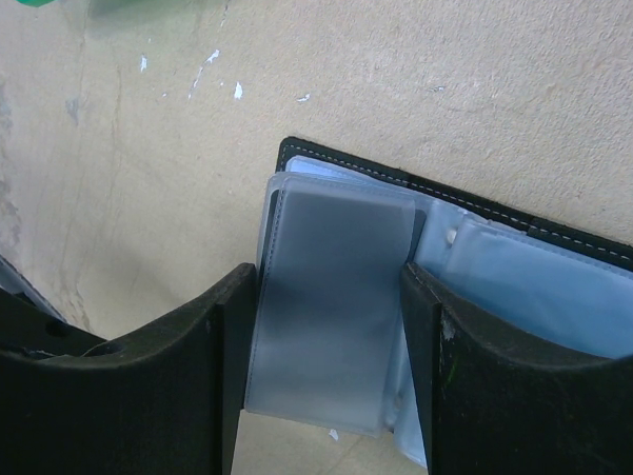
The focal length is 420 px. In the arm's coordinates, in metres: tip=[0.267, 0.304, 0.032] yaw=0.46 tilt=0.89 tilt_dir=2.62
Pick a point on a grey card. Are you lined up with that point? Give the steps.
Grey card: at (331, 296)
Where the gripper would land if it went straight down: (329, 271)
Offset right in the picture ~ 0.004 m
Offset up in the picture ~ -0.008 m
Picture right, in the arm's axes = (cos(yaw), sin(yaw)) = (cos(0.46), sin(0.46)) = (0.896, 0.444)
Picture up, in the arm's axes = (-sin(yaw), cos(yaw)) = (-0.444, 0.896)
Move = offset right * picture right + offset up * picture up = 0.004 * (0.896, 0.444) + (-0.008) * (-0.444, 0.896) = (0.007, -0.005) m
Target = tip + move = (0.267, 0.304) + (0.007, -0.005) = (0.274, 0.299) m
Distance to move = sqrt(0.007**2 + (-0.005)**2) = 0.009 m
Lined up (within 0.02 m)? 0.009 < 0.02, so yes
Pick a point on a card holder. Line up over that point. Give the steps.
Card holder: at (547, 280)
Where the gripper would land if it went straight down: (329, 271)
Offset right in the picture ~ 0.070 m
Offset up in the picture ~ 0.007 m, ignoring height (the point only appears below the landing spot because of the viewpoint)
Picture right, in the arm's axes = (cos(yaw), sin(yaw)) = (cos(0.46), sin(0.46)) = (0.896, 0.444)
Picture up, in the arm's axes = (-sin(yaw), cos(yaw)) = (-0.444, 0.896)
Move = offset right * picture right + offset up * picture up = 0.070 * (0.896, 0.444) + 0.007 * (-0.444, 0.896) = (0.060, 0.037) m
Target = tip + move = (0.267, 0.304) + (0.060, 0.037) = (0.327, 0.341) m
Distance to move = sqrt(0.060**2 + 0.037**2) = 0.070 m
Already lined up (within 0.02 m)? 0.070 >= 0.02, so no
